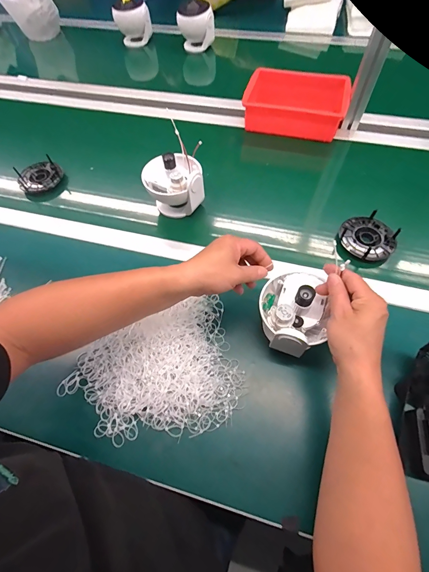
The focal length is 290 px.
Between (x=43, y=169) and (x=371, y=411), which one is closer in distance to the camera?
(x=371, y=411)

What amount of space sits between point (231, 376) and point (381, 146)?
2.370 ft

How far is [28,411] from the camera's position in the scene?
41.2 centimetres

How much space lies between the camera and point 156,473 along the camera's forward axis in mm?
385

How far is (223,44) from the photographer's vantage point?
3.698 feet

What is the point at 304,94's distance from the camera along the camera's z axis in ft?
2.437

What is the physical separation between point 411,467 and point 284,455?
0.513 ft

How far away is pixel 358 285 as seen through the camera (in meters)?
0.353

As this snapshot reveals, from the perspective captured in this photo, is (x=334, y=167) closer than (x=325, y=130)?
No

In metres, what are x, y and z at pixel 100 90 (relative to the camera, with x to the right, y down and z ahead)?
(-0.343, -0.587, 0.857)

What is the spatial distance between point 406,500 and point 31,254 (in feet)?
2.258

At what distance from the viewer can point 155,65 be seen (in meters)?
1.079

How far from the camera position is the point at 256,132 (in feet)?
2.390

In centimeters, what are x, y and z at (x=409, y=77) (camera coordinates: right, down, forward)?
(68.1, -73.0, 100.0)

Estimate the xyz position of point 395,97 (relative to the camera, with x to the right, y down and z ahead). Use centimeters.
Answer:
(66.4, -69.0, 104.5)

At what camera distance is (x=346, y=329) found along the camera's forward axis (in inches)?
12.96

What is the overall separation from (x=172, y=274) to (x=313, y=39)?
1.133 metres

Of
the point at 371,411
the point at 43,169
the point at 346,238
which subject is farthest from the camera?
the point at 43,169

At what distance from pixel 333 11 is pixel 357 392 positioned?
125.0cm

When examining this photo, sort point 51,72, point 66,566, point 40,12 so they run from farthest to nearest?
point 51,72
point 40,12
point 66,566

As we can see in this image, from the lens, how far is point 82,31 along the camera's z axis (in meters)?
1.115

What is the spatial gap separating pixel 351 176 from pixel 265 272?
23.64 inches

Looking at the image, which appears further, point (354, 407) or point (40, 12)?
point (40, 12)
